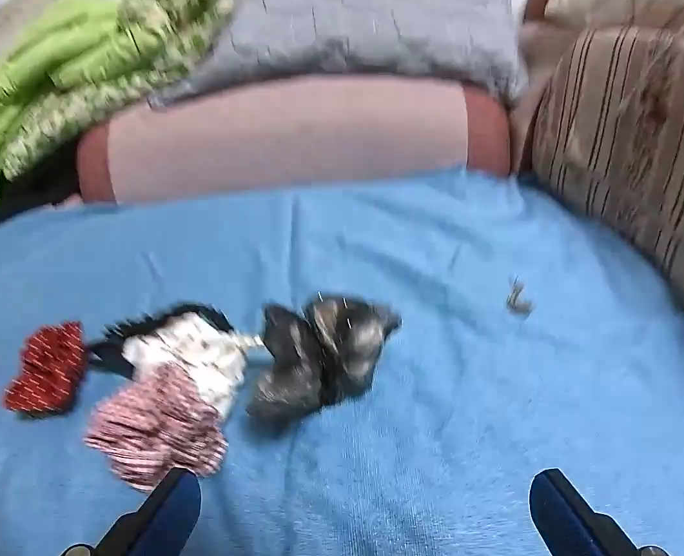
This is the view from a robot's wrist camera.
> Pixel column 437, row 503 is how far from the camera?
19.7 centimeters
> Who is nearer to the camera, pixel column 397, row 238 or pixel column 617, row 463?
Pixel column 617, row 463
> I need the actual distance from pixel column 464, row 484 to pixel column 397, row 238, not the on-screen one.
30.1 centimeters
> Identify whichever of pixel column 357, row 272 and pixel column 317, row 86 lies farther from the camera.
Pixel column 317, row 86
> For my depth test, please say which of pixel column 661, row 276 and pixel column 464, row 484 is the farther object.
Pixel column 661, row 276
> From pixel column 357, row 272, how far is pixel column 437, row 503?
24.5 centimeters
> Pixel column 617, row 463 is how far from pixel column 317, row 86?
66.1 centimeters
